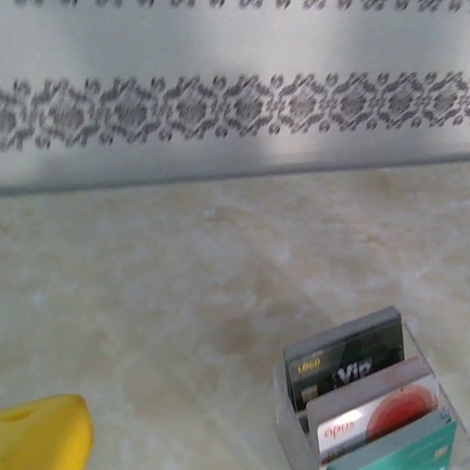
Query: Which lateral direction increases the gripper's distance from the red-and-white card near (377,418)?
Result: left
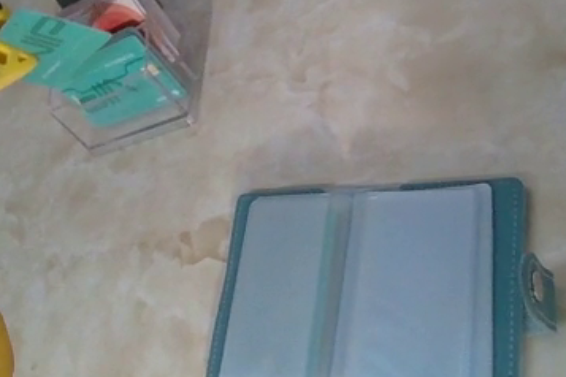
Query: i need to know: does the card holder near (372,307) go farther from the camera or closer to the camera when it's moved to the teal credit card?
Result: farther
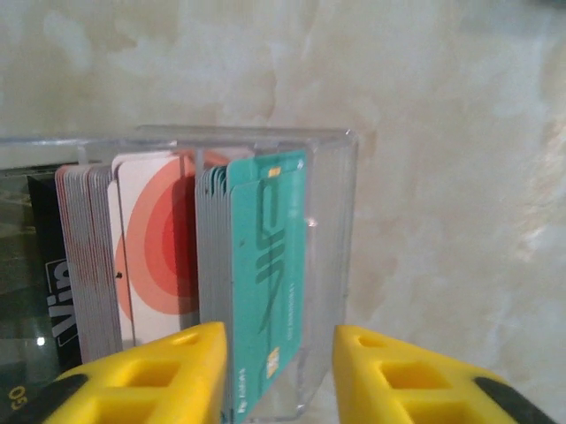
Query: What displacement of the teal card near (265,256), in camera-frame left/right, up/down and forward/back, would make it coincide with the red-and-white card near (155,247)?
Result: left: 3.1 centimetres, up: 0.5 centimetres, back: 1.9 centimetres
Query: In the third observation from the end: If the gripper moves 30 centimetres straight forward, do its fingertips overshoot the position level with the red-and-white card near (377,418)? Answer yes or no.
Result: yes
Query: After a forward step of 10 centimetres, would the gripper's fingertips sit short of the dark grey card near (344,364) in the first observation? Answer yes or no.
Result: yes
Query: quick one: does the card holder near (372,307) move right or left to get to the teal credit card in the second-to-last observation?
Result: left
